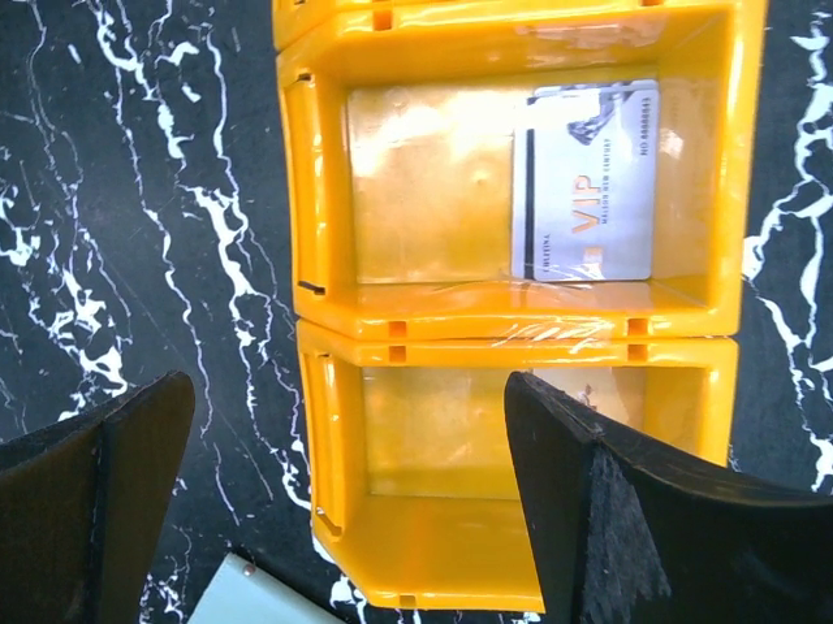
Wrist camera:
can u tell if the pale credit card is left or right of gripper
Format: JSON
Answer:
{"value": "right"}
